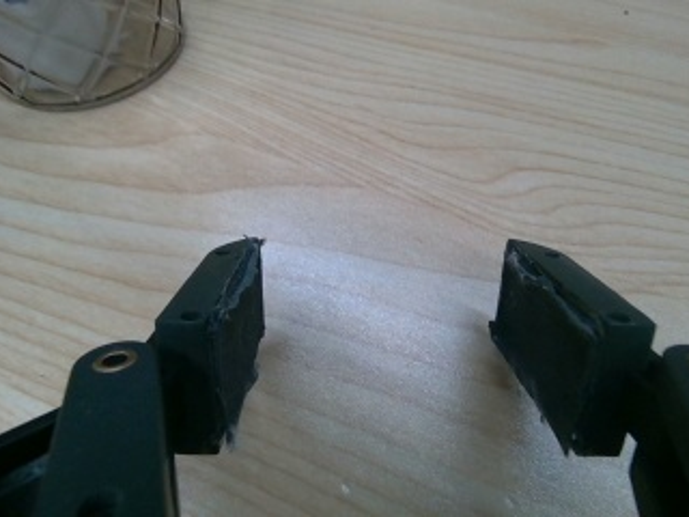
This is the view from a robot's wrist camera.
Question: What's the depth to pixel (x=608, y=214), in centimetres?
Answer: 12.8

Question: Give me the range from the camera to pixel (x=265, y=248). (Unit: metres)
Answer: 0.124

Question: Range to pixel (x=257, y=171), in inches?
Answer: 5.4

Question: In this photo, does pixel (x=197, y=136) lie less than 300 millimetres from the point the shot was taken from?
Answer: yes

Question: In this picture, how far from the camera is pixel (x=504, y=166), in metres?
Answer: 0.137

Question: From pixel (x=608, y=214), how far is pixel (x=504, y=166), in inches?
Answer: 1.2

